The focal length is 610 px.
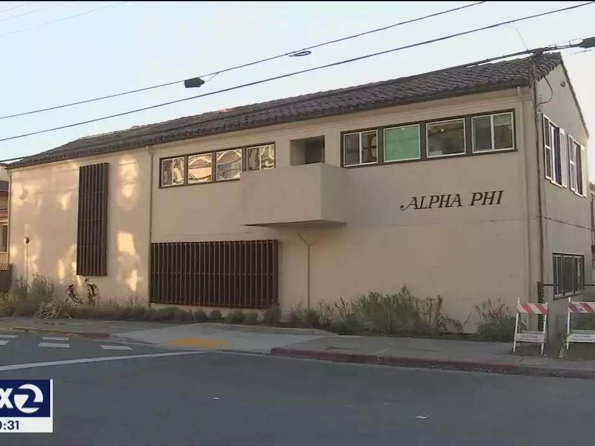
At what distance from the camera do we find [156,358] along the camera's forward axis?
41.2 ft

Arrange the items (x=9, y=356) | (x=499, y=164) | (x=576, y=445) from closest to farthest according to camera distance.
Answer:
1. (x=576, y=445)
2. (x=9, y=356)
3. (x=499, y=164)

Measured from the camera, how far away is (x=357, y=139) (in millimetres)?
17248

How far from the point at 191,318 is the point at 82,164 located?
334 inches

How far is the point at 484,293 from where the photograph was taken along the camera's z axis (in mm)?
14787

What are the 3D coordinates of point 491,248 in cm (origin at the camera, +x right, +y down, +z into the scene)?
(476, 61, 1477)

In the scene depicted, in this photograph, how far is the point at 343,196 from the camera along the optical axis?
55.7ft

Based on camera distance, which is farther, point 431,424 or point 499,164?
point 499,164

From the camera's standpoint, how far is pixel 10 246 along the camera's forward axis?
26346mm

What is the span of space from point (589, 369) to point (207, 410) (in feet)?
22.2

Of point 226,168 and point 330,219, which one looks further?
point 226,168

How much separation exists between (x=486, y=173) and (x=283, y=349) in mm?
6568

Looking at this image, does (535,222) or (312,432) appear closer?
(312,432)

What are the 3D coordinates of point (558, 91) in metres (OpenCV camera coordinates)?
(7.59, -3.84, 17.50)

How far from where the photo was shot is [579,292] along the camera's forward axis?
18.5 metres

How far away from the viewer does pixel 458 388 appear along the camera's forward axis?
370 inches

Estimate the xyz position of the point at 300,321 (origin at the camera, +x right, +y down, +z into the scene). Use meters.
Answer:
(0.10, 2.80, 17.38)

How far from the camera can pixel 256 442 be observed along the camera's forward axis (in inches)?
242

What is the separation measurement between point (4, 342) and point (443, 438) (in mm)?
12583

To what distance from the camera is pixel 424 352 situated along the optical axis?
12697 mm

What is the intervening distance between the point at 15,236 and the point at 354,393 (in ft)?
70.7

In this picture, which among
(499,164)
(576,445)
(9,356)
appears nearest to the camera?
(576,445)

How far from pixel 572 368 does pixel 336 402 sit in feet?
16.0
